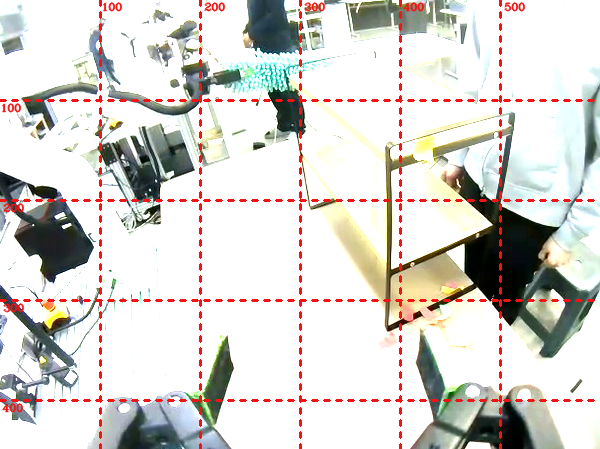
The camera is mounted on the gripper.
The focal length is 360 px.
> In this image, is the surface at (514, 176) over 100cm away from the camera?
No
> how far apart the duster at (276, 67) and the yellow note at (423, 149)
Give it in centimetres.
Between the duster at (276, 67) and the yellow note at (423, 149), the distance is 59.0cm.
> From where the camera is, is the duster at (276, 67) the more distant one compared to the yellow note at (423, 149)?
Yes
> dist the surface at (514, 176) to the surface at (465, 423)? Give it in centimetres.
The estimated distance from the surface at (465, 423) to the surface at (514, 176) is 73.6cm.
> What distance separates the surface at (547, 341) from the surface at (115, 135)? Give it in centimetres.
The distance separating the surface at (547, 341) and the surface at (115, 135) is roughly 262.7cm.
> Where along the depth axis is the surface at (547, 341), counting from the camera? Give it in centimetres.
The surface at (547, 341) is at a depth of 115.5cm.
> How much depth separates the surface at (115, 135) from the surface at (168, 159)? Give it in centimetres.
The camera's distance to the surface at (168, 159) is greater than its distance to the surface at (115, 135) by 46.8cm.
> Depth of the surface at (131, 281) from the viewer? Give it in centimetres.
The camera's distance to the surface at (131, 281) comes out to 97.8cm.
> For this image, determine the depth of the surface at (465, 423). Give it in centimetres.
The z-distance from the camera to the surface at (465, 423) is 7.8cm.
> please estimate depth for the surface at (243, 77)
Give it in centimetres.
The distance between the lens and the surface at (243, 77) is 85.1cm.
